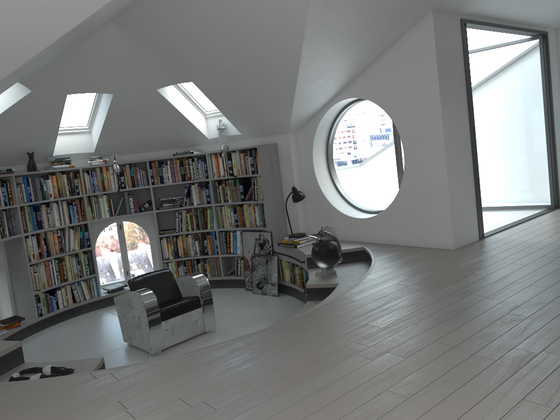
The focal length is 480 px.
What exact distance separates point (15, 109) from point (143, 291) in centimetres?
255

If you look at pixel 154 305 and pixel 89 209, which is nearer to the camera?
pixel 154 305

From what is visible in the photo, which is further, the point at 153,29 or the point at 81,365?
the point at 153,29

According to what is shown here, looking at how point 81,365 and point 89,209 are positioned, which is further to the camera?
point 89,209

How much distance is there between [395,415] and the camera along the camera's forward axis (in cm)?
215

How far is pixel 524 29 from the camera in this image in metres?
6.10

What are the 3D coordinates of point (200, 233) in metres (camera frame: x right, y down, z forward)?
(-1.19, 0.57, 7.31)

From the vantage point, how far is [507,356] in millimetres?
2564

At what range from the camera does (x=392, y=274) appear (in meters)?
4.39

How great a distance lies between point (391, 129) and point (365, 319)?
1297 inches

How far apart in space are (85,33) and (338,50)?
2460 millimetres

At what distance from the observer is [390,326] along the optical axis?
3172 millimetres

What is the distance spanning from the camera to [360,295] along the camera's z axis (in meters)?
3.90

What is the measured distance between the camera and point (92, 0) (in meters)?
3.07

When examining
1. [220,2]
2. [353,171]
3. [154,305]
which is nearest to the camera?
[220,2]

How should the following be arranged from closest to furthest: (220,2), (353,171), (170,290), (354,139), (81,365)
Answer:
(81,365), (220,2), (170,290), (353,171), (354,139)

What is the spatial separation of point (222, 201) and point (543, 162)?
24.0 metres

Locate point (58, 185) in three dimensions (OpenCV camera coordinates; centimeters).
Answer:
(-303, -14, 663)

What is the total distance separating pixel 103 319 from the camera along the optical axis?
21.2ft

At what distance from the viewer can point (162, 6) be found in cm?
470

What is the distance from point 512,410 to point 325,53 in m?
3.69

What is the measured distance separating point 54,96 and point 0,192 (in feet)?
4.50

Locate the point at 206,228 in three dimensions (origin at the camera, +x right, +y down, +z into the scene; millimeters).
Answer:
(-1109, 504, 7309)
